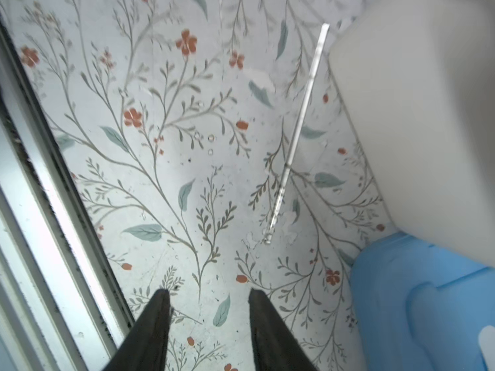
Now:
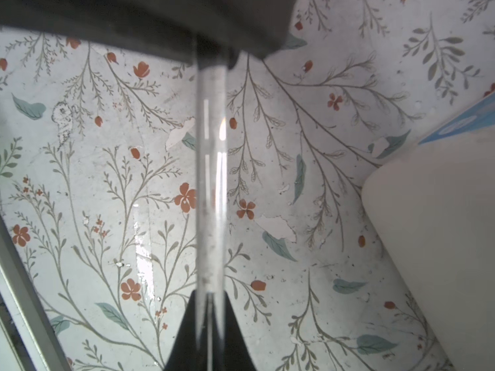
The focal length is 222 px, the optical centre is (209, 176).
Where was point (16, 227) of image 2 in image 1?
[25, 49]
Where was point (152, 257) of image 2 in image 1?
[153, 91]
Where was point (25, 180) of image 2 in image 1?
[35, 4]
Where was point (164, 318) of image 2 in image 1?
[161, 144]
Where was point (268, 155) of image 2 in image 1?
[259, 17]
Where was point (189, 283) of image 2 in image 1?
[184, 117]
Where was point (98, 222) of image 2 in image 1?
[105, 54]
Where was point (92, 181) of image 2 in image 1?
[101, 15]
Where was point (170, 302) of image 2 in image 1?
[167, 132]
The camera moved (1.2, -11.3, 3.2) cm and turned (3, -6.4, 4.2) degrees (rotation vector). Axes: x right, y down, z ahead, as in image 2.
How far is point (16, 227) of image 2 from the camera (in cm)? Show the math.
In image 1: (25, 49)
Lens distortion: small, but non-square pixels can throw off triangulation
Estimated depth ~ 16.9 cm
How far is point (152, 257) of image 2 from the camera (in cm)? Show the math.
In image 1: (153, 91)
Lens distortion: small, but non-square pixels can throw off triangulation
Estimated depth ~ 16.8 cm
